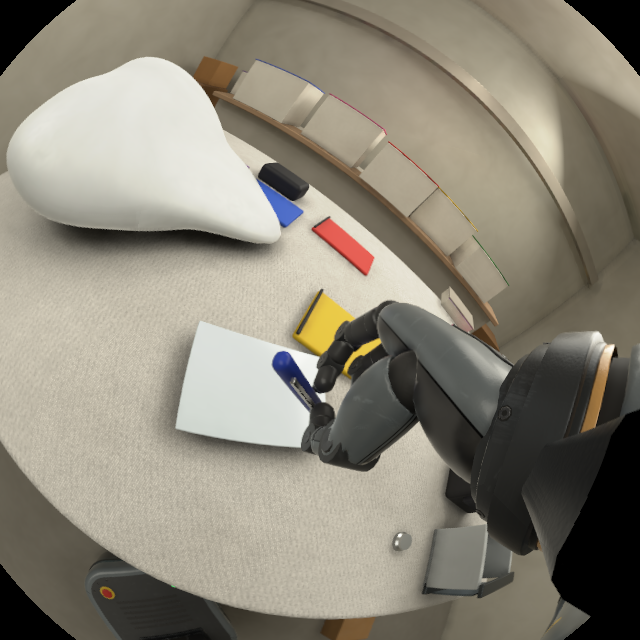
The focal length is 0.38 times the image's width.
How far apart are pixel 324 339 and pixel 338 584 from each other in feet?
1.54

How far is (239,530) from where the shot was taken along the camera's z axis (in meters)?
0.22

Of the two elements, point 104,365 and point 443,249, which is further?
point 443,249

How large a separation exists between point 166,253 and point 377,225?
1329 millimetres

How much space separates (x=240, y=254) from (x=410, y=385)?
0.50 m

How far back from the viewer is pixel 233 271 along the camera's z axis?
0.47 metres

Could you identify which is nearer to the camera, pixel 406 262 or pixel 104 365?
pixel 104 365

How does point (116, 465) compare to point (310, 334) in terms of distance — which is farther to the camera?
point (310, 334)

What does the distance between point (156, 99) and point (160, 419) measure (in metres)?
0.61

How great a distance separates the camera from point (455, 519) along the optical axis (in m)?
0.41

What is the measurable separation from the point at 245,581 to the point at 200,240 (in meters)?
0.61

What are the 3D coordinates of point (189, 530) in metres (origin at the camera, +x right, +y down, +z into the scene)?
(-0.160, 0.259, 0.186)

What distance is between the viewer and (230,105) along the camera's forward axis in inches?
44.12

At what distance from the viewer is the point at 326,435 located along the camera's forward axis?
105 mm

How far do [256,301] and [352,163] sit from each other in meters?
1.17

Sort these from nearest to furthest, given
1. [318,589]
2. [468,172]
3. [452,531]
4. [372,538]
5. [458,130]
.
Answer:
[318,589] < [372,538] < [452,531] < [458,130] < [468,172]

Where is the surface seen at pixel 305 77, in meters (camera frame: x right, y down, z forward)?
(-0.126, -2.114, 1.353)

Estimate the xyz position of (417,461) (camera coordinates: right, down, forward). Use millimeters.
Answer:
(225, 327, 463)

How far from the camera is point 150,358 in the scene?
0.28 meters

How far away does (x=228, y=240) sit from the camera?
505 mm

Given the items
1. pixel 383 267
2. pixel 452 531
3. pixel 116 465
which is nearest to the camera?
pixel 116 465

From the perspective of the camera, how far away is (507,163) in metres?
1.31

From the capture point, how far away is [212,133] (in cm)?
45.0
